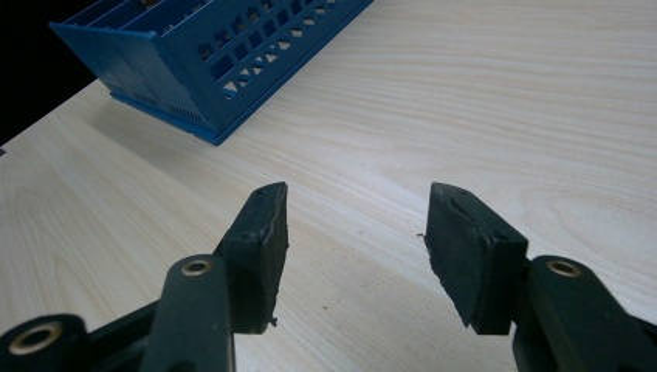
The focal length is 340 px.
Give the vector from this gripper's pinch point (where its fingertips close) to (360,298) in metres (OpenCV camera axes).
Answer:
(0.006, 0.047, 0.047)

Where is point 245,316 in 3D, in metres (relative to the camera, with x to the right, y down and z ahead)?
(-0.018, 0.029, 0.074)

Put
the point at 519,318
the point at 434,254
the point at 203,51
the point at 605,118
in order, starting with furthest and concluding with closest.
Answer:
the point at 203,51 > the point at 605,118 > the point at 434,254 > the point at 519,318

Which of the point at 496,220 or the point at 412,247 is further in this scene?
the point at 412,247

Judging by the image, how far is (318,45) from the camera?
0.324 m

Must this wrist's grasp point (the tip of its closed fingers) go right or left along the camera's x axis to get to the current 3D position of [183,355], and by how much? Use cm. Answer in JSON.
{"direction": "left", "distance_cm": 3.0}

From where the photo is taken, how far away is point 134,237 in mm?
236

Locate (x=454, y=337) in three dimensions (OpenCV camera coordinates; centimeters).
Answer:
(5.2, 6.2, 13.7)

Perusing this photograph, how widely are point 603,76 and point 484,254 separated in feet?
0.662

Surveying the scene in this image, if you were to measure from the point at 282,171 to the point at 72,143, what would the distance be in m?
0.284

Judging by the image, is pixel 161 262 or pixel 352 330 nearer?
pixel 352 330

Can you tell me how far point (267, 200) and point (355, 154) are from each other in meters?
0.138

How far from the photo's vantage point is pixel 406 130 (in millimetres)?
221

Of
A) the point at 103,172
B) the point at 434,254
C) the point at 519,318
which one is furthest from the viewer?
the point at 103,172

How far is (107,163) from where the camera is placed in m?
0.313

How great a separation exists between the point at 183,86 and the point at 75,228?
0.472 feet

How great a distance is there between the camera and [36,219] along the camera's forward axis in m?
0.290

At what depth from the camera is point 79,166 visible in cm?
32.6

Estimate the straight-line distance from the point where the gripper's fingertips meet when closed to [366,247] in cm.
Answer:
6.9

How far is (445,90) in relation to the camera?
234mm

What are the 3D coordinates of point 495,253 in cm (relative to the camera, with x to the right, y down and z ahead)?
(3.4, 1.4, 6.8)

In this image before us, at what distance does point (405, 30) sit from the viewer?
0.304 m

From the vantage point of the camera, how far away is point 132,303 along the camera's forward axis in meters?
0.198

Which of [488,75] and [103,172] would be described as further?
[103,172]

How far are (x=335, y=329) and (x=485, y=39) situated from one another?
238mm

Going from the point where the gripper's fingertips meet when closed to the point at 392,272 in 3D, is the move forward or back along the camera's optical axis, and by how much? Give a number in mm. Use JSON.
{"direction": "forward", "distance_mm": 50}

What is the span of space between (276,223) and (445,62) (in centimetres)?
22.4
